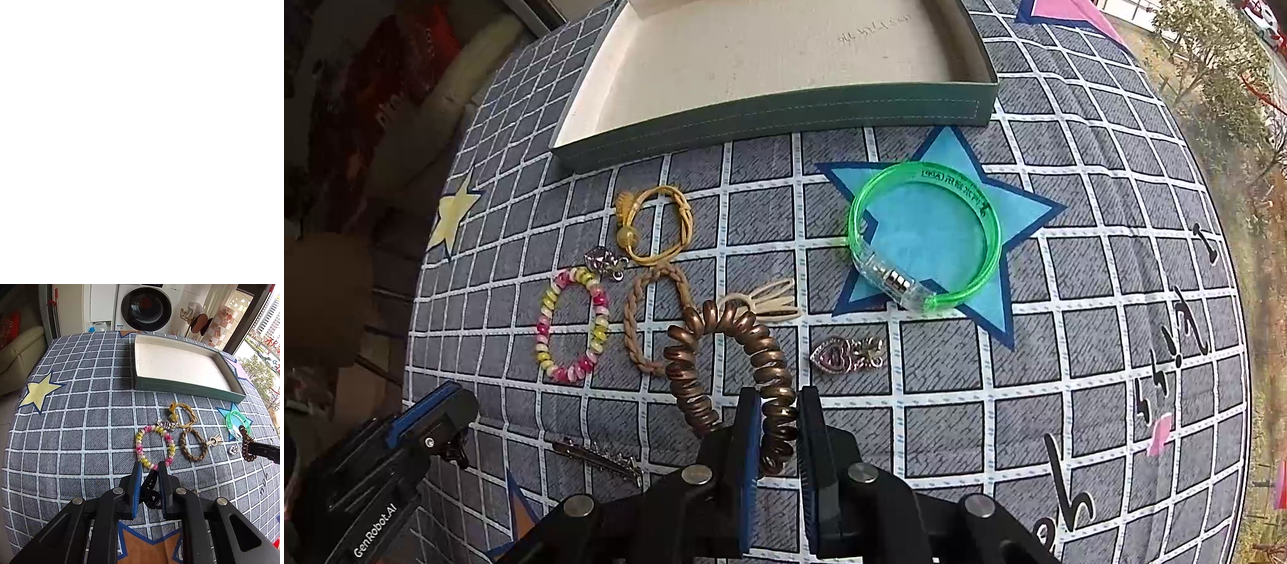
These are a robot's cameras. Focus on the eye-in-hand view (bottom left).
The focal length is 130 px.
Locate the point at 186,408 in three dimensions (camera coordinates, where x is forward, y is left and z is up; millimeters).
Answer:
(246, -91, 31)

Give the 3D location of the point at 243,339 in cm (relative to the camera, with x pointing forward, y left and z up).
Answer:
(76.0, -92.8, 81.5)

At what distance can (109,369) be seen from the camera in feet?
0.92

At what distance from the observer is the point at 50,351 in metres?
0.30

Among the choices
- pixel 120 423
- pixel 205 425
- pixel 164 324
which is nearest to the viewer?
pixel 120 423

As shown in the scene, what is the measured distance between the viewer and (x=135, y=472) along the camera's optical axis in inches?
3.80

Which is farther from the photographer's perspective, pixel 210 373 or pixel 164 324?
pixel 164 324

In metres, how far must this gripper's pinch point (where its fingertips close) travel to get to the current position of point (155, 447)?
0.08

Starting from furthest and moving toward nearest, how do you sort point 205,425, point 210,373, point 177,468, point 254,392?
1. point 254,392
2. point 210,373
3. point 205,425
4. point 177,468

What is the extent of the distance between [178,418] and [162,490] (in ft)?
0.56

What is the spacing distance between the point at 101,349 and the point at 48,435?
266mm

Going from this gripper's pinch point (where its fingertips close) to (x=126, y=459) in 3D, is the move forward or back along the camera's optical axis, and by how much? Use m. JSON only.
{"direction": "forward", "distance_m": 0.064}

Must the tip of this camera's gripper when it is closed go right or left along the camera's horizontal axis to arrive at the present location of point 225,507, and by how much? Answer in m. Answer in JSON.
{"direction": "right", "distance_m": 0.036}

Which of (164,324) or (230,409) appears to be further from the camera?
(164,324)

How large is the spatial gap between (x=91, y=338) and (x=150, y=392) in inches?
11.95

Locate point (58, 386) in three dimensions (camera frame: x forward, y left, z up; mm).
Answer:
(245, 180, 84)

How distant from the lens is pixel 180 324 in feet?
3.52

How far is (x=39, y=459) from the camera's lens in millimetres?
170

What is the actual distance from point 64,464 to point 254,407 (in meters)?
0.51

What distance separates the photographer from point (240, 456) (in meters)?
0.22

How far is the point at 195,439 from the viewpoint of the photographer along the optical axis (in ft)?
0.73

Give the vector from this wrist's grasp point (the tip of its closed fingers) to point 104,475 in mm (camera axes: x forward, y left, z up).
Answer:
(46, 61, -31)

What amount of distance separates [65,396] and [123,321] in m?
1.30

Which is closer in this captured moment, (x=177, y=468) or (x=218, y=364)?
(x=177, y=468)

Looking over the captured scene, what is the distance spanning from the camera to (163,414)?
23.8cm

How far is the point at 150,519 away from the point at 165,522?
23 millimetres

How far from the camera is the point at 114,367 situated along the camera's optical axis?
0.940 ft
